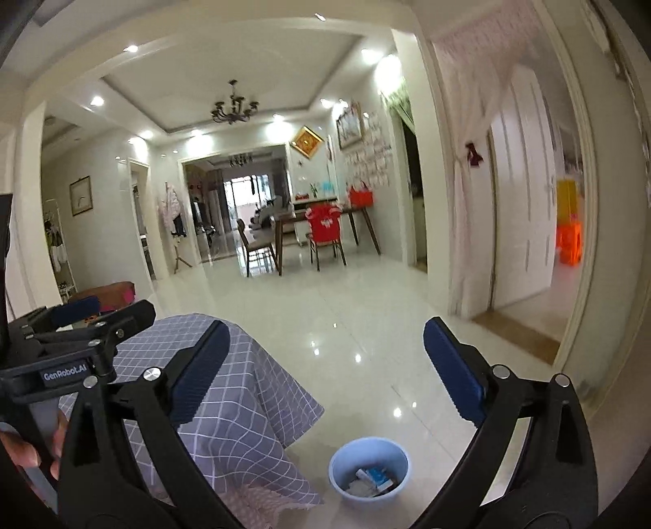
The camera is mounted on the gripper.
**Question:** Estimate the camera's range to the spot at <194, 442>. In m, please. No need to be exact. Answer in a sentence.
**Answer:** It's 0.3 m away.

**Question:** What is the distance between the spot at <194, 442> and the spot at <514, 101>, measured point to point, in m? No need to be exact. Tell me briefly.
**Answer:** Looks like 2.4 m.

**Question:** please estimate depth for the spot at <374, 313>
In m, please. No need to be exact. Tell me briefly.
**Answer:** Looks like 2.0 m.

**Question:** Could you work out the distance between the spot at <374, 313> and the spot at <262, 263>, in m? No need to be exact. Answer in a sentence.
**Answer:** I get 2.4 m.

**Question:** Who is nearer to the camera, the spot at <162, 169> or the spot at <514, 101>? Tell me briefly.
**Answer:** Going with the spot at <514, 101>.

